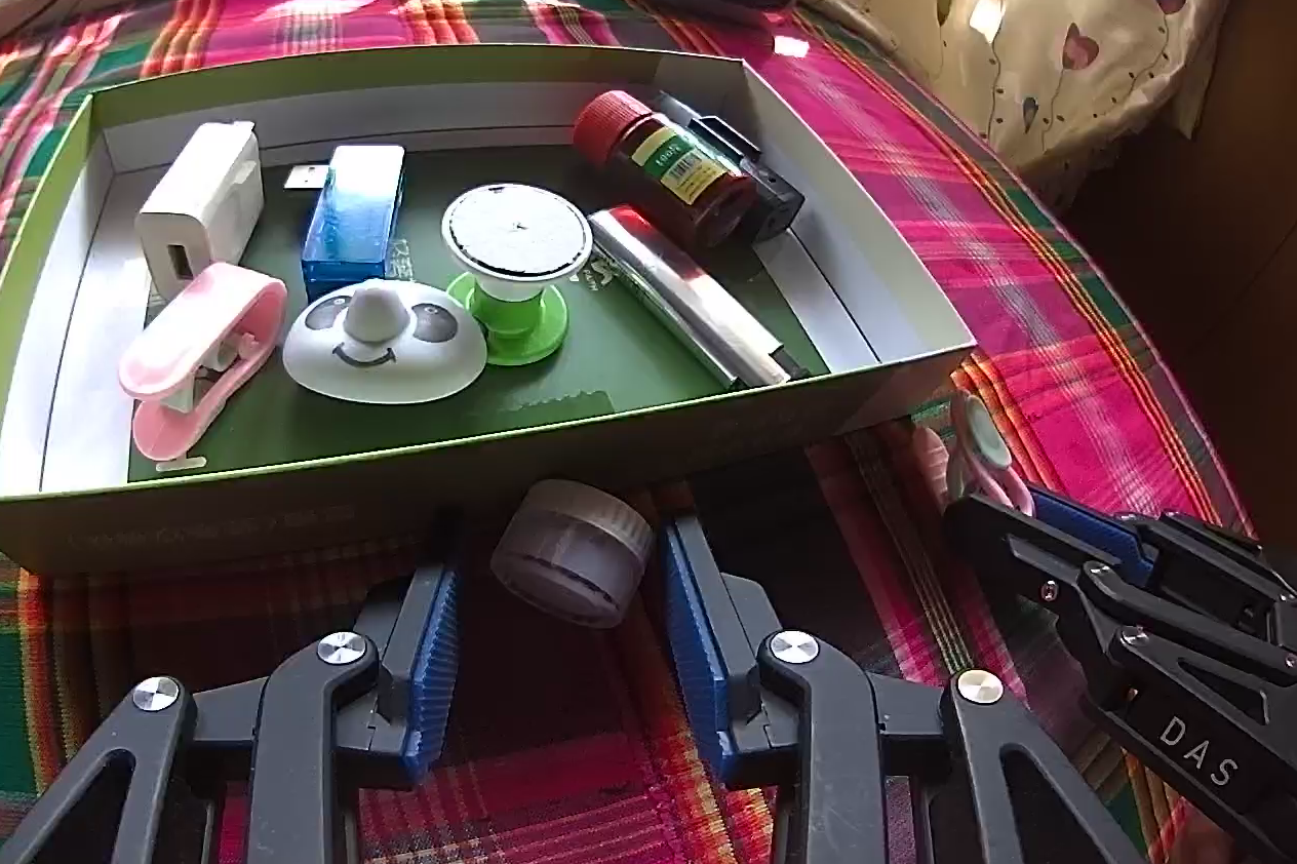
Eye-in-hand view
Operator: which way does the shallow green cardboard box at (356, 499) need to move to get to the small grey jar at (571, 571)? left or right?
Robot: right
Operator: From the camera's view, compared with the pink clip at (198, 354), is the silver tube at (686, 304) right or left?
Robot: right
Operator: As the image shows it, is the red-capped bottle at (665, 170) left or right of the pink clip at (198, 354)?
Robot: right
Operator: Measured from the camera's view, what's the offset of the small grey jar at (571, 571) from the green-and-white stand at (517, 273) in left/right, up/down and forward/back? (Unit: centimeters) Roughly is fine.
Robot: right 1, down 5 and back 3
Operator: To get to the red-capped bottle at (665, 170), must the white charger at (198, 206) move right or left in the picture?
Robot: right
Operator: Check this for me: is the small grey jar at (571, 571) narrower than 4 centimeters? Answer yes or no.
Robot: Yes.
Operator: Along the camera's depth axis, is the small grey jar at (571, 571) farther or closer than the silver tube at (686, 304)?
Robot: closer
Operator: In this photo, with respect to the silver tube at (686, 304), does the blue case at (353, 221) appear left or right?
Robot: left
